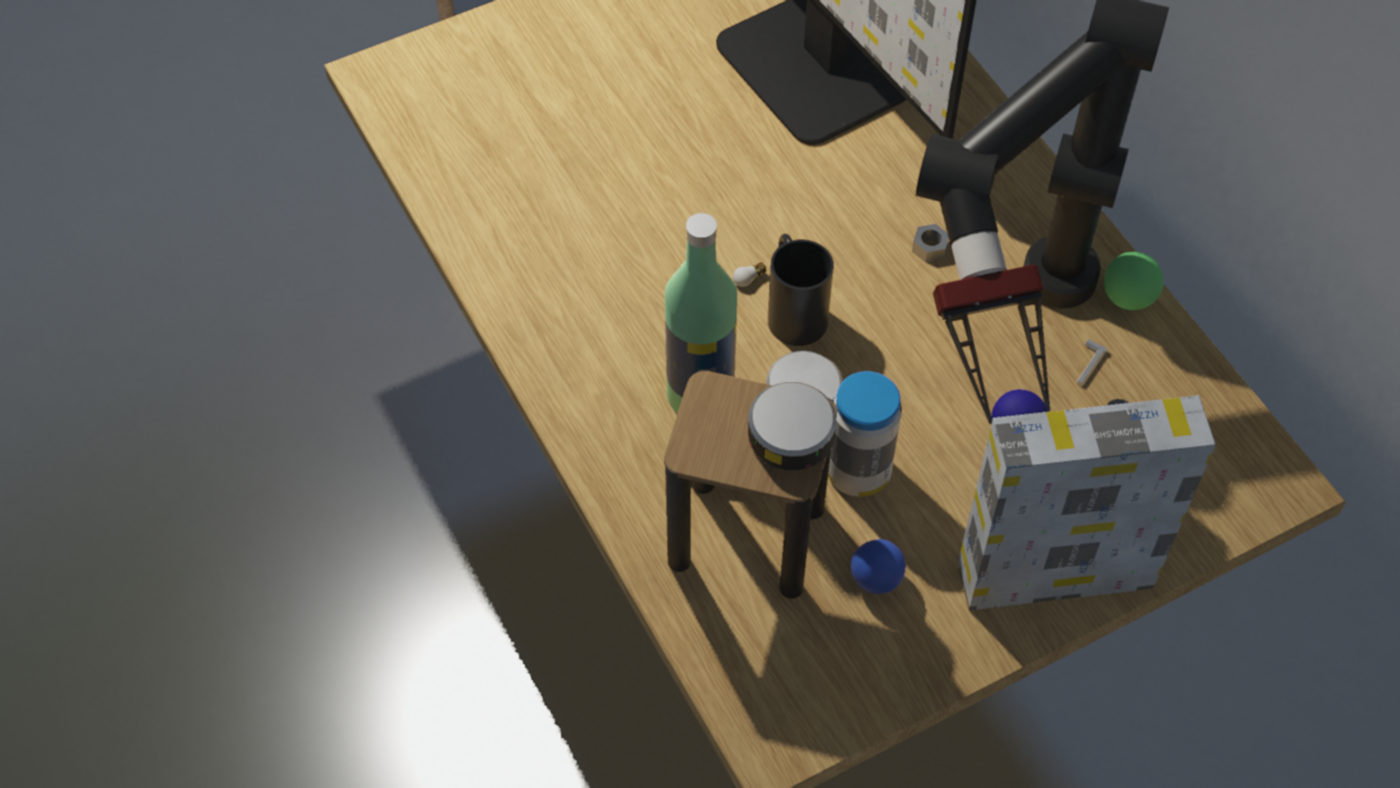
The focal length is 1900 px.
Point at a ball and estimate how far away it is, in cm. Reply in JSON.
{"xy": [878, 566], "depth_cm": 194.4}
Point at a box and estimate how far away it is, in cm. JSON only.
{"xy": [1081, 500], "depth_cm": 180.7}
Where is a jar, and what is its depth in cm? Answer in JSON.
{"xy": [865, 433], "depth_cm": 194.3}
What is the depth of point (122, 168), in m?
3.126
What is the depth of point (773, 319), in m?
2.144
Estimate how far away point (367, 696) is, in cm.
261.0
